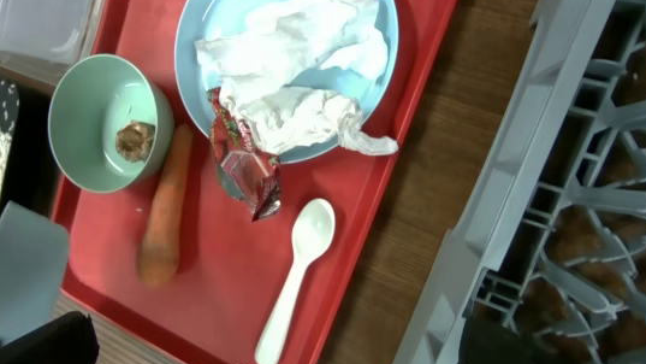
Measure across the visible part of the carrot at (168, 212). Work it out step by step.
Actual size ~ 14.1 cm
Edges: (151, 284), (190, 129)
Size in the image = sqrt((190 - 151)**2 + (284 - 129)**2) = 160 px
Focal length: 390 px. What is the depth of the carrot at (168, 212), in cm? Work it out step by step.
Distance from the camera = focal length * actual size / size in the image = 390 * 14.1 / 160 = 34.4 cm
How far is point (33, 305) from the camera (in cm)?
25.9
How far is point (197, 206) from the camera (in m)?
0.361
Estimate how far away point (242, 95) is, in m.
0.304
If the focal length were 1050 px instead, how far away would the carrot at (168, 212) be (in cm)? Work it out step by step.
Distance from the camera = focal length * actual size / size in the image = 1050 * 14.1 / 160 = 92.5 cm
